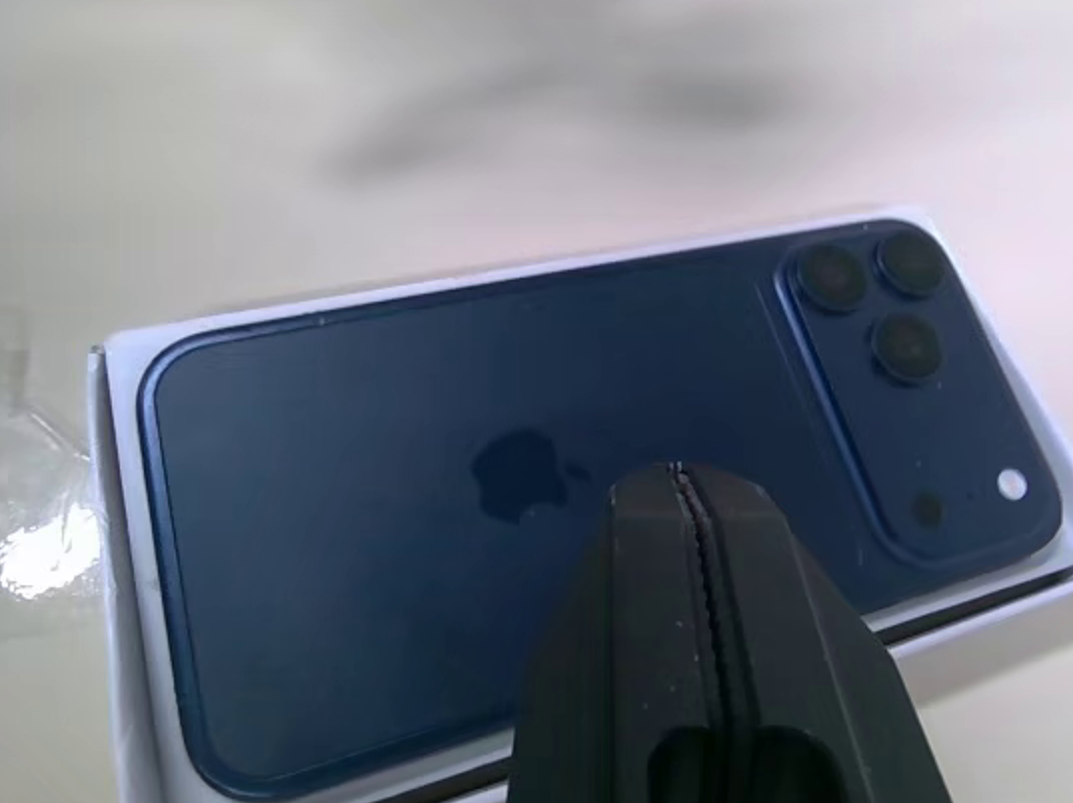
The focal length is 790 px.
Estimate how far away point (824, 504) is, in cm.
14.0
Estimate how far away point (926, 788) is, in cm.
5.9
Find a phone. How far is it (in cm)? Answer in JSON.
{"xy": [378, 478], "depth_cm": 11.8}
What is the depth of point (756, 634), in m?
0.064
